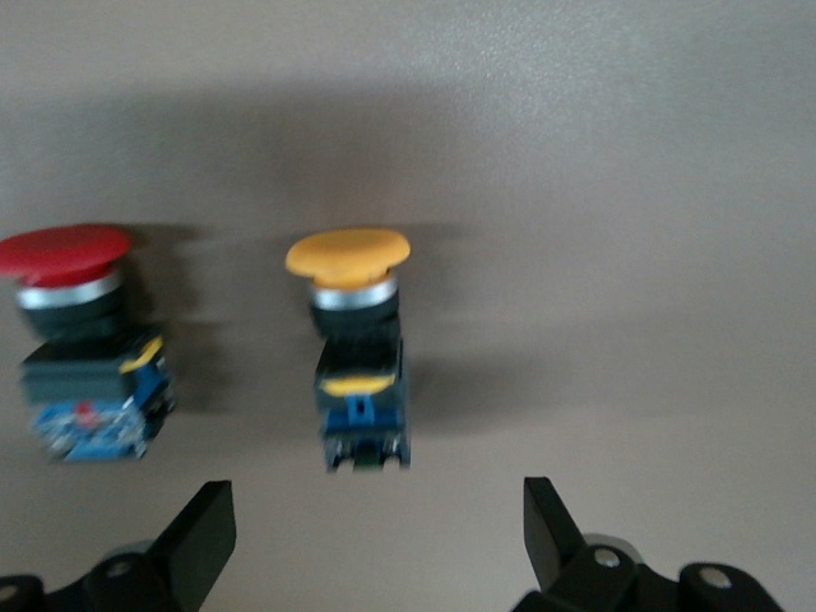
Identify the red-capped button and give its position relative to the camera as x, y, z in centimetres, using the axes x right, y down, z forward.
Answer: (-10.5, -1.6, 15.1)
